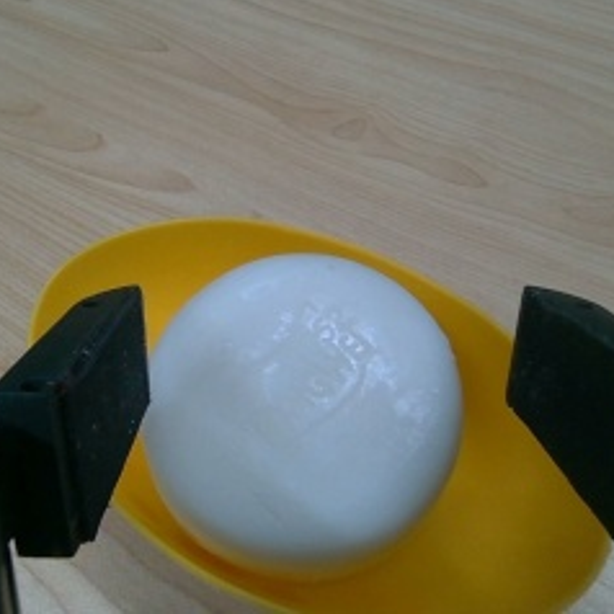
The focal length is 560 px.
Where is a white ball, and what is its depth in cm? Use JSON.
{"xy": [305, 421], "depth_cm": 10.5}
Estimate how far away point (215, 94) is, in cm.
24.8
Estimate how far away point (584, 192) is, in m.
0.203
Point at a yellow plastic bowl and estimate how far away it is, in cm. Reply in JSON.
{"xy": [501, 553], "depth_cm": 10.7}
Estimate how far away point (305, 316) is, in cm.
11.5
